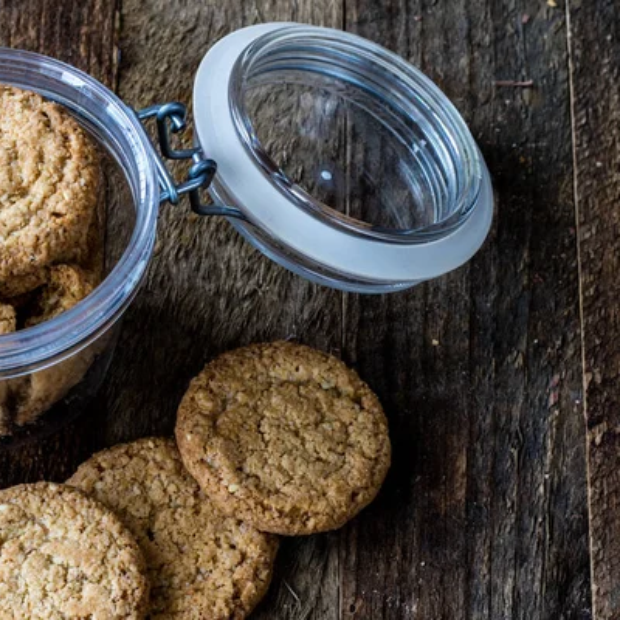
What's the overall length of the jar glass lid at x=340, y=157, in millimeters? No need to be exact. I'd guess 105 mm.
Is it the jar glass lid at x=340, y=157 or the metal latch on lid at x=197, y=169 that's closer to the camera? The metal latch on lid, by the look of it.
